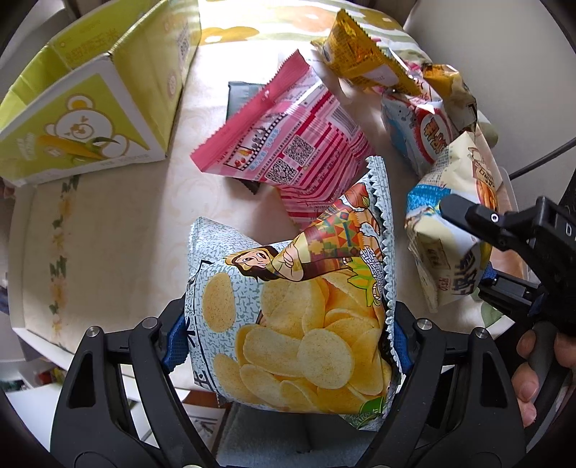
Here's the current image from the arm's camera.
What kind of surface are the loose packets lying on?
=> A pale tabletop with a floral pattern
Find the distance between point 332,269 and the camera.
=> Approx. 7.5 centimetres.
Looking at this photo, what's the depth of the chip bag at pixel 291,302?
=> Approx. 7.4 centimetres.
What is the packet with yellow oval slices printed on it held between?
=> The black gripper fingers
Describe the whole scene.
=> A black gripper holds a crumpled packet printed with yellow oval slices above a pale, floral-patterned table. Several other crumpled packets, including a pink one, lie on the table, and an open green box with a cartoon animal face stands at the upper left. Another black gripper at the right holds a packet too, with a person's hand next to it.
